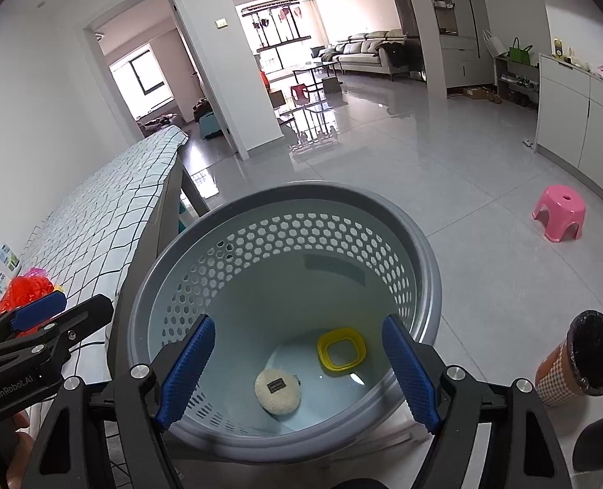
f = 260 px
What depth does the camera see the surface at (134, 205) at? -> The distance from the camera to the surface at (134, 205) is 346 millimetres.
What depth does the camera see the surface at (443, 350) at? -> The distance from the camera to the surface at (443, 350) is 733 millimetres.
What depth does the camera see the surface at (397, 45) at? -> The distance from the camera to the surface at (397, 45) is 3034 millimetres.
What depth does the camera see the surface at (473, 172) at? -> The distance from the camera to the surface at (473, 172) is 1358 millimetres.
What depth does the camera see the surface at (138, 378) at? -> The distance from the camera to the surface at (138, 378) is 62 millimetres.
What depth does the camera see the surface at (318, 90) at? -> The distance from the camera to the surface at (318, 90) is 3830 millimetres.
